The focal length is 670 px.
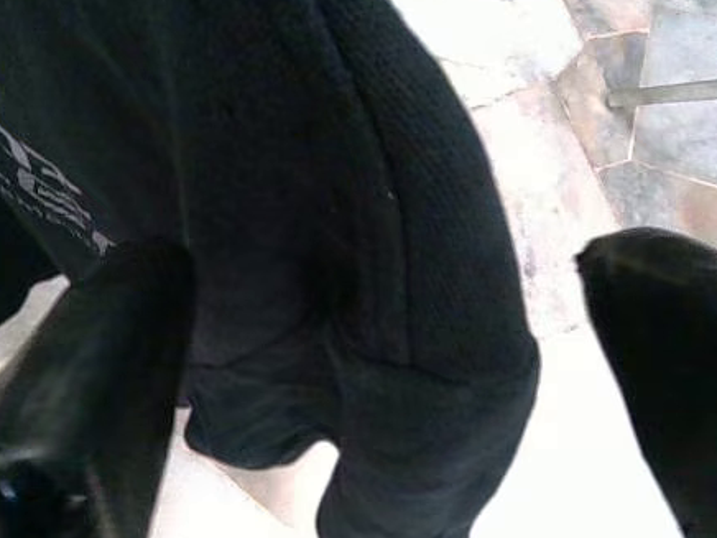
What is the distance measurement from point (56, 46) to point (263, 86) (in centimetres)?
4.7

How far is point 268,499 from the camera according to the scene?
28.45 inches

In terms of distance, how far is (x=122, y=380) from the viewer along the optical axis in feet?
0.207

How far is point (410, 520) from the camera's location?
12.9 centimetres

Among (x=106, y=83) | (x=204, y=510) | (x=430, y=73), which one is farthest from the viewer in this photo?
(x=204, y=510)

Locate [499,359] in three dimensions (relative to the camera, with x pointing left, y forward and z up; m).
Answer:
(-0.017, 0.084, -0.011)

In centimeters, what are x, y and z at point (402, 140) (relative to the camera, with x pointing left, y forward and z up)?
(-0.4, 6.7, 1.3)

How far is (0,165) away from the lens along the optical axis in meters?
0.251

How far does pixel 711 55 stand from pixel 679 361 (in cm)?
112.2

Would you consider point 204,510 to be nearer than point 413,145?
No

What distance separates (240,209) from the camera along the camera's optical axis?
9.3cm

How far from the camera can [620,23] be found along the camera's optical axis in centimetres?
104.2

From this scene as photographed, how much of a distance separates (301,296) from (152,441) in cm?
3.8

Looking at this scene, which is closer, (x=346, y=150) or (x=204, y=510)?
(x=346, y=150)

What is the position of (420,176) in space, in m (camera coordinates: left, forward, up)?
(-0.006, 0.069, 0.010)

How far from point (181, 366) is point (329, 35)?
0.045 m

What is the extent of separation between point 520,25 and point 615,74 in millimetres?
157

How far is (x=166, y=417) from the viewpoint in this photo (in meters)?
0.079

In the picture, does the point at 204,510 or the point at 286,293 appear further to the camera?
the point at 204,510

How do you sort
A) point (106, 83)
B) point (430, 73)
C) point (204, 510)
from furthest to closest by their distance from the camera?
point (204, 510) > point (106, 83) > point (430, 73)

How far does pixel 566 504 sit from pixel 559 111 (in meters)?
0.532

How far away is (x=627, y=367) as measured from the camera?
0.302 feet

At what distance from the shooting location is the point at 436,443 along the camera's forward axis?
0.097m
